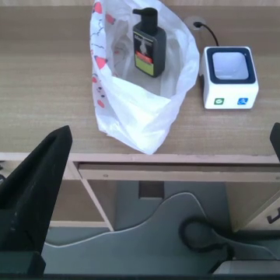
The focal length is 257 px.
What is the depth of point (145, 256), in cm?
101.1
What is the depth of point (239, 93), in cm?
46.5
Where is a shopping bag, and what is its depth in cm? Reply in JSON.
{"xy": [139, 109], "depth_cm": 36.4}
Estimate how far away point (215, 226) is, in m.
1.065
